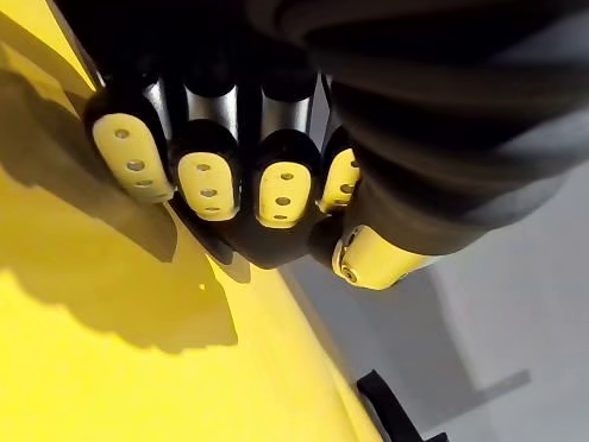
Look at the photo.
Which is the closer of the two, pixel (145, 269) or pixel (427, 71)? pixel (427, 71)
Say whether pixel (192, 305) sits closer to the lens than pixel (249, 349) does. yes
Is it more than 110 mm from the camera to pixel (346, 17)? no
